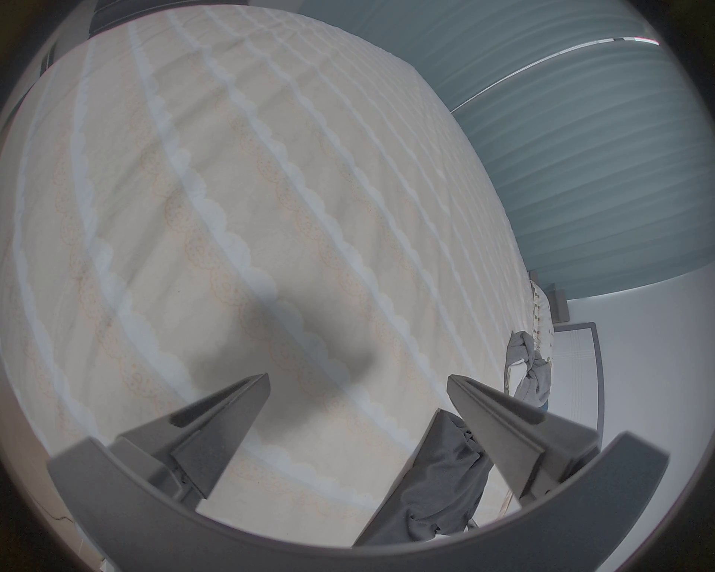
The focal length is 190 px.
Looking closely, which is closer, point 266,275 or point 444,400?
point 266,275

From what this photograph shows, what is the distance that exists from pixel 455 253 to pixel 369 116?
25.4 centimetres

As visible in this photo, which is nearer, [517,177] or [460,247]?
[460,247]

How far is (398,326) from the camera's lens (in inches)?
7.35

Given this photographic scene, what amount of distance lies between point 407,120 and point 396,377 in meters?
0.462

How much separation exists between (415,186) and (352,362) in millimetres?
255

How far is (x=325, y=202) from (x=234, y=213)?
0.077 m

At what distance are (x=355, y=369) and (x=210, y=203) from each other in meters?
0.163

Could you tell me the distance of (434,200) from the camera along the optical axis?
287mm

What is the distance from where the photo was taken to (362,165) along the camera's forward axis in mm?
199

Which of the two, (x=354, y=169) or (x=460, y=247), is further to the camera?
(x=460, y=247)

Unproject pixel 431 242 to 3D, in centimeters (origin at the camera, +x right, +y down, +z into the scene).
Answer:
(10.4, -6.1, 25.4)

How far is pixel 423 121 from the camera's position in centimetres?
38.0

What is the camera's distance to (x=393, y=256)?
0.201 metres

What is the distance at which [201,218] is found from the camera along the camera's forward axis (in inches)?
3.94

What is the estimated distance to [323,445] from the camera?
0.394 feet

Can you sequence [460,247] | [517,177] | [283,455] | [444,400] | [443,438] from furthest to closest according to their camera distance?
1. [517,177]
2. [460,247]
3. [444,400]
4. [443,438]
5. [283,455]

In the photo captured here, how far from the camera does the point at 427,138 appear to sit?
35.5 cm

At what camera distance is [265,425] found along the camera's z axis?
0.102 metres

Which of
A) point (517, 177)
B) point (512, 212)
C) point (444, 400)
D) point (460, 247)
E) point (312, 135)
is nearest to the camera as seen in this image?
point (312, 135)

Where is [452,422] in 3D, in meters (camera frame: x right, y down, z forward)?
(0.123, 0.174, 0.201)

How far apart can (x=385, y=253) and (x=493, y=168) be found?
1.391 meters

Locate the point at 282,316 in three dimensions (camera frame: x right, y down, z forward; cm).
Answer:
(-4.9, 2.0, 12.4)
